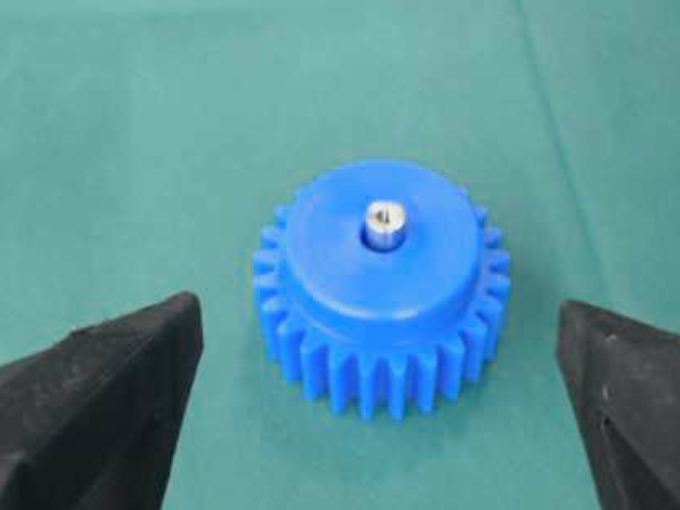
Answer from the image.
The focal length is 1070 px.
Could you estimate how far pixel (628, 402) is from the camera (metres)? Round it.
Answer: Depth: 0.13 metres.
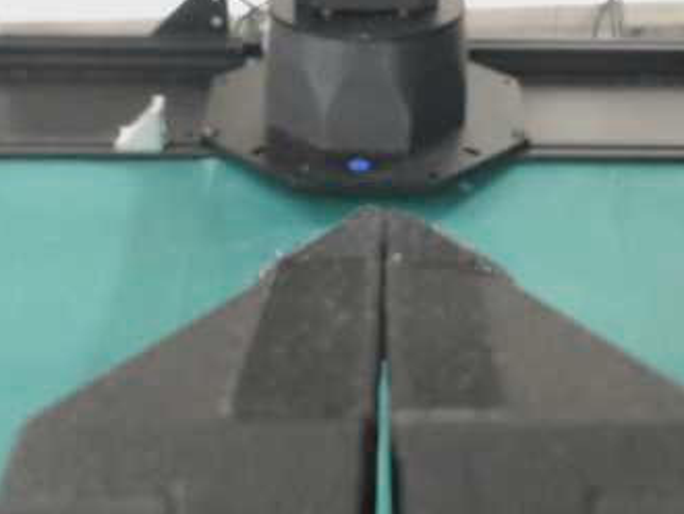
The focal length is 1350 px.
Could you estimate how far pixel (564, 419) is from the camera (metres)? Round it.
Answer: Depth: 0.10 metres.
